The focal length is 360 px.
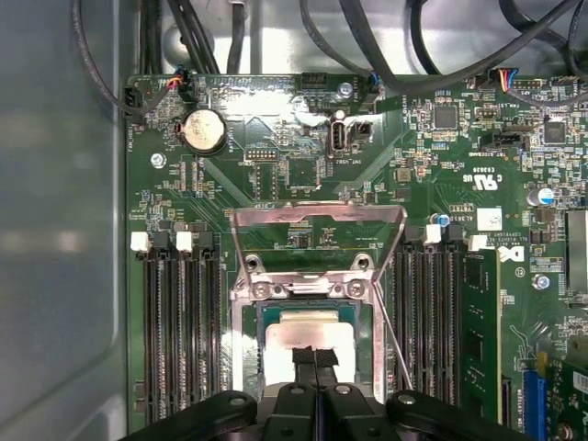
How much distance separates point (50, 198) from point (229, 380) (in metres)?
0.117

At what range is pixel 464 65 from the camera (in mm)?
203

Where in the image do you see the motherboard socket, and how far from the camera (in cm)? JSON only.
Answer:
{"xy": [241, 343], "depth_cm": 18.3}

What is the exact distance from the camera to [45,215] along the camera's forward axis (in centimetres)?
12.6

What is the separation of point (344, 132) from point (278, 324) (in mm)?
98

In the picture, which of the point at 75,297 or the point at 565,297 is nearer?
the point at 75,297

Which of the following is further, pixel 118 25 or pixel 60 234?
pixel 118 25

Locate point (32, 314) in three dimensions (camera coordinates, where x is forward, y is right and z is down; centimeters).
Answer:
(11.9, -8.6, 3.0)

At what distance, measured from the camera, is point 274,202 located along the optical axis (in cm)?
18.5

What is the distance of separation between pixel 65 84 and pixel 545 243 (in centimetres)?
23.4

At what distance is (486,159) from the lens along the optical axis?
189 millimetres

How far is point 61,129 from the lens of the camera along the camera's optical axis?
0.136 meters

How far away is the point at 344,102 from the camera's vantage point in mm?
188

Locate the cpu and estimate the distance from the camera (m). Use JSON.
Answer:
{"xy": [302, 325], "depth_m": 0.178}

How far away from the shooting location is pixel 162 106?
185mm

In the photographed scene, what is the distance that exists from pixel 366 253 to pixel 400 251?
0.017 m

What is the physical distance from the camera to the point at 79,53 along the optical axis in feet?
0.484

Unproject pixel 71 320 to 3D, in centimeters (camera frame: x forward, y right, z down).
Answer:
(14.1, -8.7, 3.7)

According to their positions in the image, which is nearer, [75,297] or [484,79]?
[75,297]
